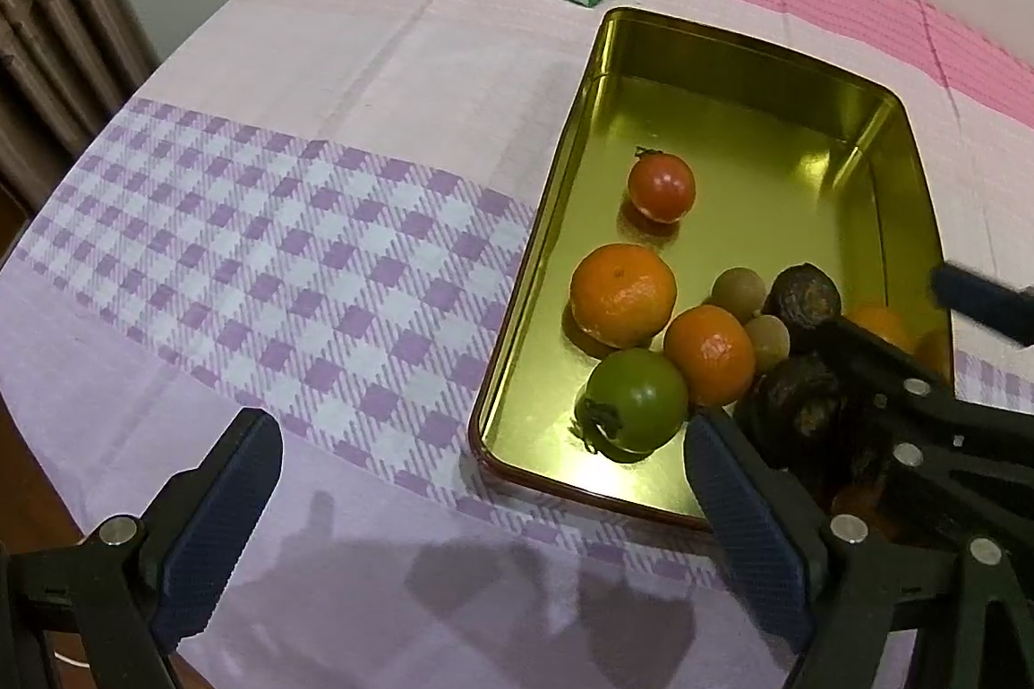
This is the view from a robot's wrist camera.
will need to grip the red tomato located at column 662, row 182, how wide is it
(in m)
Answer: About 0.031 meters
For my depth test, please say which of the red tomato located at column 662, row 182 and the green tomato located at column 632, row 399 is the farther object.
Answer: The red tomato
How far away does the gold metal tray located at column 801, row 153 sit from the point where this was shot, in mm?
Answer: About 265 millimeters
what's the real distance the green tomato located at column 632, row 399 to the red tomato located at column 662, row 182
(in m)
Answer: About 0.100 meters
